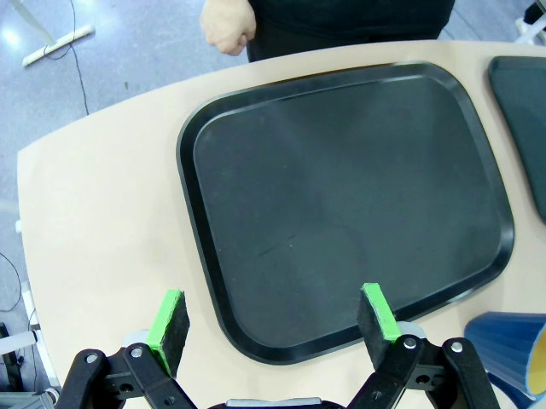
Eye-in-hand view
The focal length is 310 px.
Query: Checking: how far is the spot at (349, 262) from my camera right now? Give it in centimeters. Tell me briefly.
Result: The spot at (349, 262) lies at roughly 28.3 cm from the camera.
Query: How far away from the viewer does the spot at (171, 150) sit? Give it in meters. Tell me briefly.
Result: In this image, the depth of the spot at (171, 150) is roughly 0.296 m.
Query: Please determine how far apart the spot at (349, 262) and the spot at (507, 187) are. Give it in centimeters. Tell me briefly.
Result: The distance separating the spot at (349, 262) and the spot at (507, 187) is roughly 23.7 cm.
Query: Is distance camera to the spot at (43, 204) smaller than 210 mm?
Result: no
